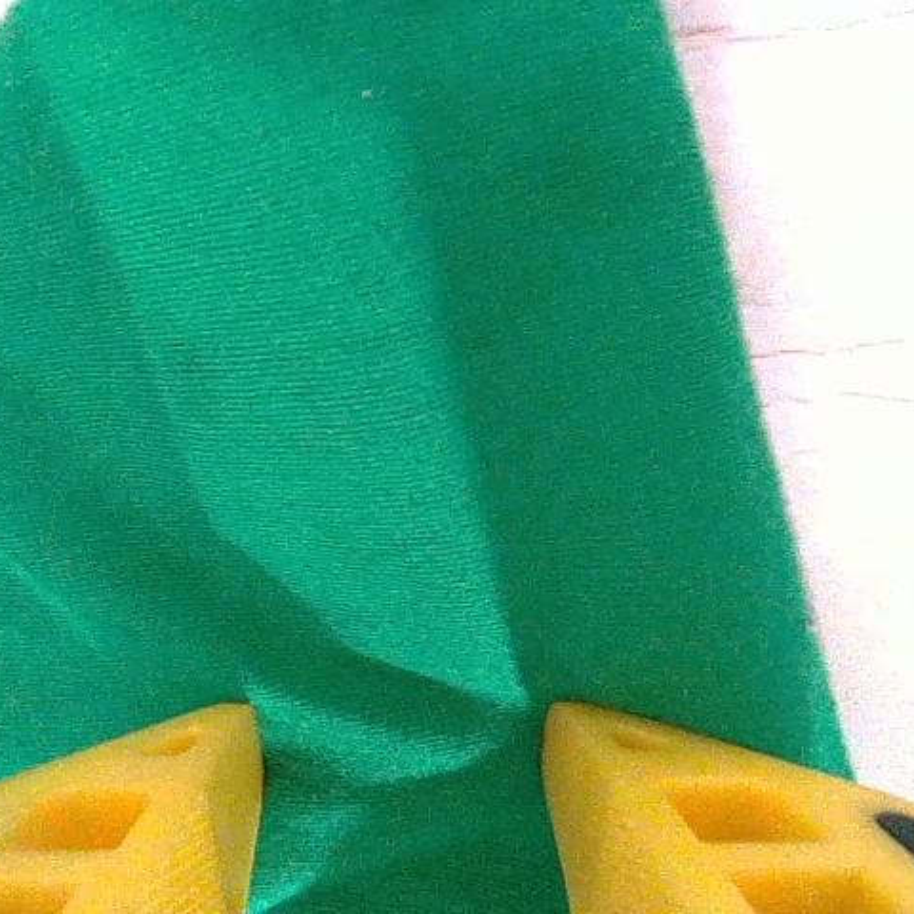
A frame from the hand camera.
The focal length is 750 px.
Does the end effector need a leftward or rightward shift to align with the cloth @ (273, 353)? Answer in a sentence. To line up with the cloth @ (273, 353), the gripper must shift left.
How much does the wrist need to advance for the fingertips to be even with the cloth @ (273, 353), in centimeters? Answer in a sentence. Ignoring sideways offset, the cloth @ (273, 353) is ahead of the fingertips along the gripper's pointing direction by 2.0 cm.
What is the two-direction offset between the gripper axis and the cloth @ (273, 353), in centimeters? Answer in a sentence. The alignment correction needed for the cloth @ (273, 353) in the tool frame is 1.6 cm left and 4.4 cm up.
